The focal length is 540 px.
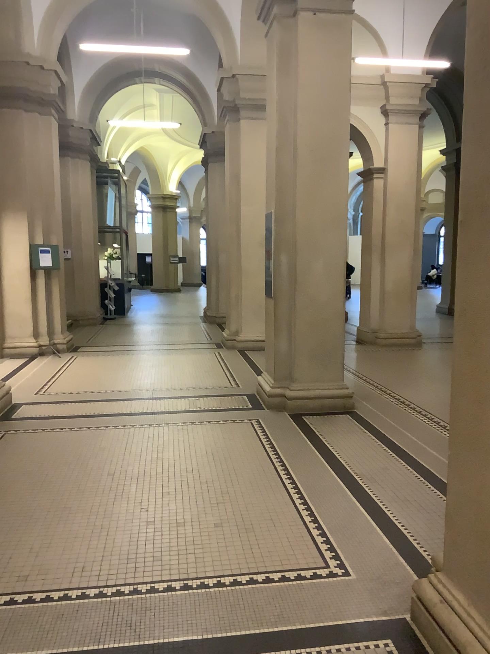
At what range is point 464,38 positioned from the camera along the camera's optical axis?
79.9 inches

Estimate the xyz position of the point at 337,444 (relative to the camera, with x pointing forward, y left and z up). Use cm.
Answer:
(455, -78, -104)

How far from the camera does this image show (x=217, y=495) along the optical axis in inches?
141

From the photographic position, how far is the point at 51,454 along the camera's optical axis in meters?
4.28

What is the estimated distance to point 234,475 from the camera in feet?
12.8

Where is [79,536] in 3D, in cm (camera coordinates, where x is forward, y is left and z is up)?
(303, 92, -121)

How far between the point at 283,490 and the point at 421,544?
98 centimetres

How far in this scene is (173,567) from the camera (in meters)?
2.74

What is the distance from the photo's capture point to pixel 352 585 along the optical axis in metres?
2.59

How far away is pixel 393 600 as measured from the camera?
98.0 inches

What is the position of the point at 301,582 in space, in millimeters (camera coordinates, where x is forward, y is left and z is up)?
(2607, -275, -1260)

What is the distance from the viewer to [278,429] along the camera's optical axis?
497cm

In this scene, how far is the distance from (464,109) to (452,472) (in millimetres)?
1397

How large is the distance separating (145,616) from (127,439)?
2.37 metres

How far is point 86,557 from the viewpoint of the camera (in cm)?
283

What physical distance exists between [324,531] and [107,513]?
1305mm
